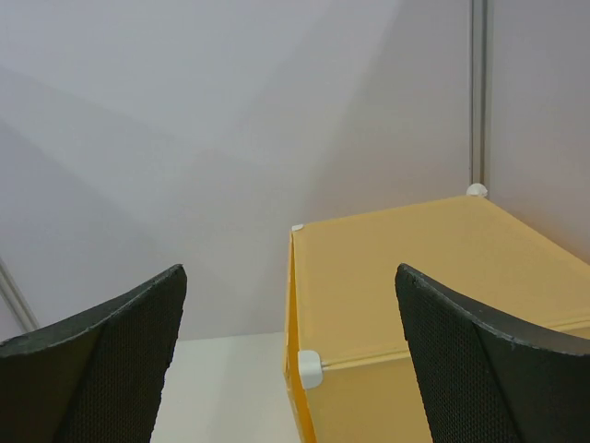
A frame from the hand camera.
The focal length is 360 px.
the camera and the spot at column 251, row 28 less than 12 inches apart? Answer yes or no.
no
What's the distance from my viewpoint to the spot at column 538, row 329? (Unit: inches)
roughly 3.2 inches
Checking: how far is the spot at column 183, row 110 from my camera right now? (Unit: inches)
roughly 29.7 inches
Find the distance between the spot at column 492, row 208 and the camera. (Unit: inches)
roughly 23.5 inches
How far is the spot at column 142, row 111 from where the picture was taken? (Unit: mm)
roughly 762 millimeters
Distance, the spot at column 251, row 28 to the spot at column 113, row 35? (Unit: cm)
roughly 27.6 centimeters
